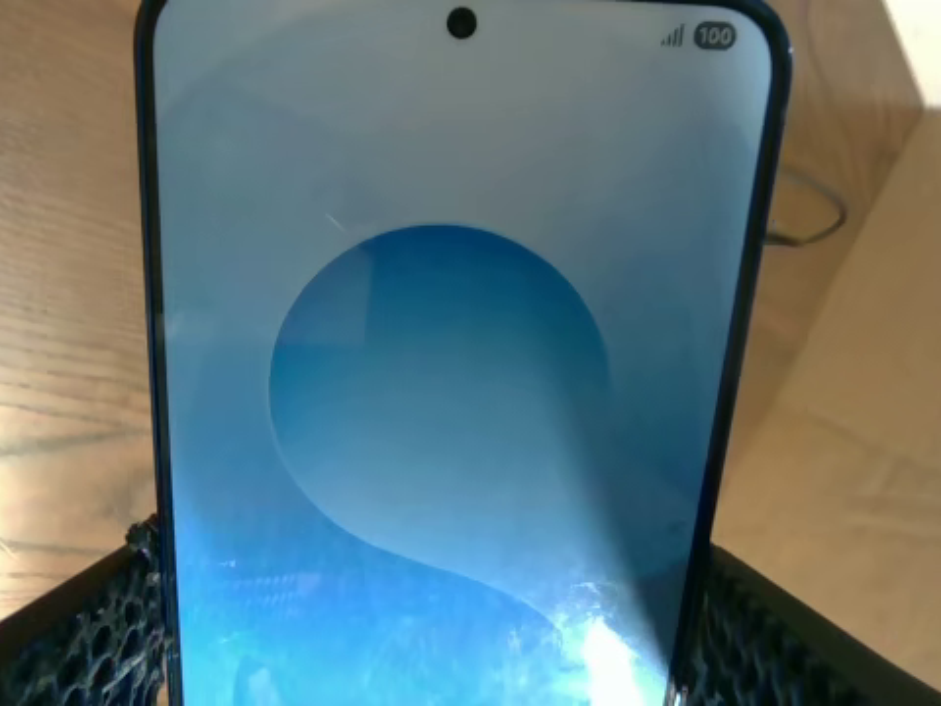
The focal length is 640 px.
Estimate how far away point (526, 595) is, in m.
0.085
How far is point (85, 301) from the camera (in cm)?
29.0
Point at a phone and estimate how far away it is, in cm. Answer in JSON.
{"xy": [455, 179], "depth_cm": 7.2}
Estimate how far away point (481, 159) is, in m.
0.072
